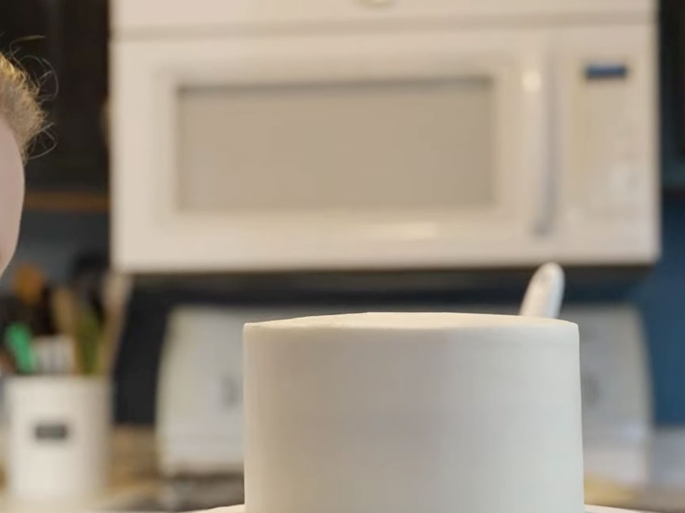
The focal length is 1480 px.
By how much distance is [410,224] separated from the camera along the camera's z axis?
2.28m

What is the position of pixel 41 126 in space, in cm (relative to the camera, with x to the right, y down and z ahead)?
(-23, -10, 111)

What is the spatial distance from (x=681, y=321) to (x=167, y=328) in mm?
941

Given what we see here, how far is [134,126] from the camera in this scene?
7.60ft

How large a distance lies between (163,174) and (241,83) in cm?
19

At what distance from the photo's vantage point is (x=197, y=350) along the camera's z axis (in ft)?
8.61

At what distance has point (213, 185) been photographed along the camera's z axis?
232cm

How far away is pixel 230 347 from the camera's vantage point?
2630 mm

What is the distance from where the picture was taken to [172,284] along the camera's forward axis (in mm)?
2440

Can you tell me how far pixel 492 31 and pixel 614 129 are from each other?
0.78 ft

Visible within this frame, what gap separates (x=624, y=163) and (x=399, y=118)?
1.15 ft

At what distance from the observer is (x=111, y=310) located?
2688 millimetres

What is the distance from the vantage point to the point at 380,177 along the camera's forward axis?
2301 mm

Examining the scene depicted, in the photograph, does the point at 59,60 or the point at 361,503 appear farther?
the point at 59,60

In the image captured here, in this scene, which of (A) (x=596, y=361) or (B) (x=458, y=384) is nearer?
(B) (x=458, y=384)

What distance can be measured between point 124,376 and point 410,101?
0.83m

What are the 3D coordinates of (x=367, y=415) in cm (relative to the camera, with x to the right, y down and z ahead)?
(1, 7, 66)

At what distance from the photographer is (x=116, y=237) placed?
232cm

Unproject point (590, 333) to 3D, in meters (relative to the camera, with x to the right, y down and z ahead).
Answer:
(0.43, 0.13, 2.60)

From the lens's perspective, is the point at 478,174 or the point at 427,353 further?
the point at 478,174

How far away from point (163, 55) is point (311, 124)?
26 cm
